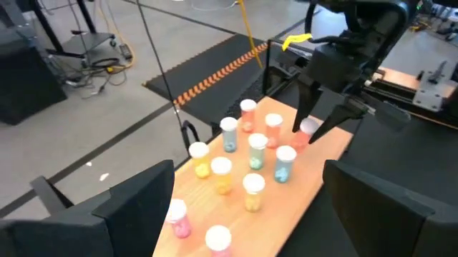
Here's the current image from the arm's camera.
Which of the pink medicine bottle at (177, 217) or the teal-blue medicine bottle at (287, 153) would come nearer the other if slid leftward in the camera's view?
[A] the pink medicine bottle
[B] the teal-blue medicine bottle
[B] the teal-blue medicine bottle
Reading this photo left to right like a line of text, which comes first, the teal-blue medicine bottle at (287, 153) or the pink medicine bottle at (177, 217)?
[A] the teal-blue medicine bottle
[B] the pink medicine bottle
[B] the pink medicine bottle
